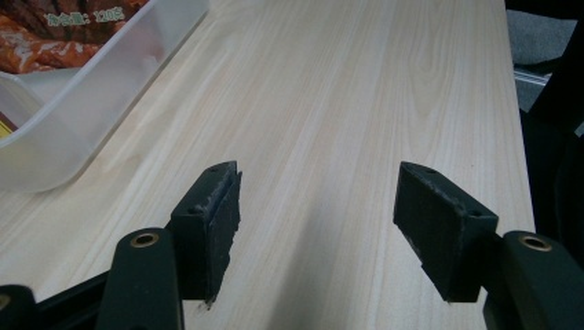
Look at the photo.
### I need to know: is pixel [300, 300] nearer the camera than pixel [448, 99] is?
Yes

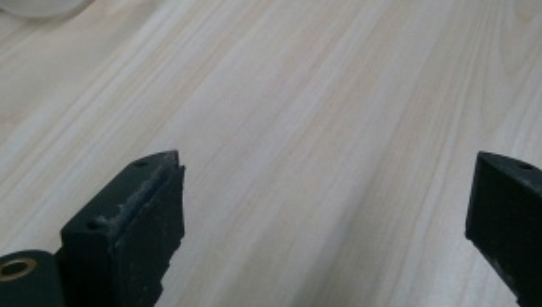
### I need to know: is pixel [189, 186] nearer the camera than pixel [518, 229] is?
No

